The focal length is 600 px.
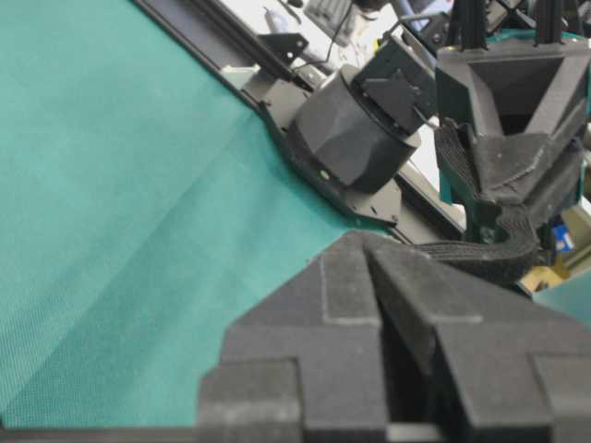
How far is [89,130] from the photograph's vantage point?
0.414 metres

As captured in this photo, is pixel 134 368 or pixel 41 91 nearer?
pixel 134 368

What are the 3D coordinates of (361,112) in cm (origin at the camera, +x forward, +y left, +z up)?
(59.6, -6.9, 11.7)

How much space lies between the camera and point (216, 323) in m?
0.381

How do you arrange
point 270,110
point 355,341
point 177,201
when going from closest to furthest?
point 355,341 < point 177,201 < point 270,110

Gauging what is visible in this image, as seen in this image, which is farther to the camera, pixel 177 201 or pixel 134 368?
pixel 177 201

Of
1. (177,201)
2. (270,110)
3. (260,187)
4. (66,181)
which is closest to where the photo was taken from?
(66,181)

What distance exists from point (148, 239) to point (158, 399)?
0.112m

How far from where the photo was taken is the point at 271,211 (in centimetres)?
52.1

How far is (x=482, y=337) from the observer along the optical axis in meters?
0.079

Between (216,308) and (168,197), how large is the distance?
3.67 inches

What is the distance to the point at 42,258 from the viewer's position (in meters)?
0.317

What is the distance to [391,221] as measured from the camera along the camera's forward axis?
649 millimetres

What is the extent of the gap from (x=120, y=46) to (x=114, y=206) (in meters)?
0.200

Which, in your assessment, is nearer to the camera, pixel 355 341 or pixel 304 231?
pixel 355 341

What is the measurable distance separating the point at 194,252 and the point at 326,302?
12.81 inches

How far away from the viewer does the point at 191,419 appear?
31.9cm

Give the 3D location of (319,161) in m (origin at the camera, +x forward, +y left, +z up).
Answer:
(0.618, -0.027, 0.071)

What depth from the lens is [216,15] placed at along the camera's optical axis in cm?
73.7

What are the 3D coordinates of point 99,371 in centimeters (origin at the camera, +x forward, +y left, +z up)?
(29.8, 9.6, -7.0)

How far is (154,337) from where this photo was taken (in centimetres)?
33.7

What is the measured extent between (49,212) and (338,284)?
0.280 meters

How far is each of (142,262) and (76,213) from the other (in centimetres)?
4.8
